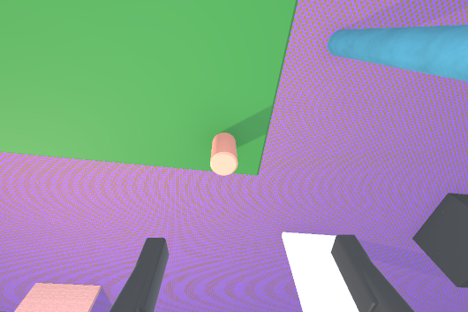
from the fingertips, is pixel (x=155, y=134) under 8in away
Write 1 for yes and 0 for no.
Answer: 1
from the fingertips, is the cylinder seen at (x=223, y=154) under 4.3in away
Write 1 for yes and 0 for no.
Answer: 1
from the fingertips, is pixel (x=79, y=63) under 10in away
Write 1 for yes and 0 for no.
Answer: 1
